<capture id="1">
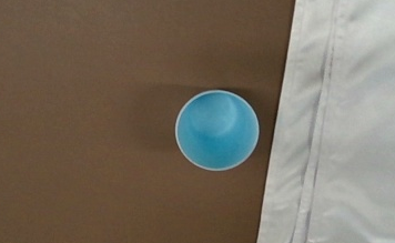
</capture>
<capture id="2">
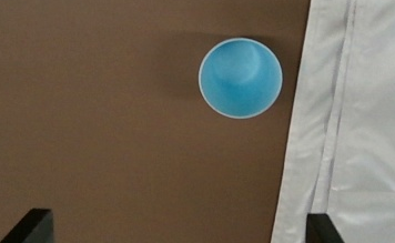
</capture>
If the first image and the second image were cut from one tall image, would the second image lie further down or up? down
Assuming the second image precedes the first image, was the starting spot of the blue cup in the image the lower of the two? no
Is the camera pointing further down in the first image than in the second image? no
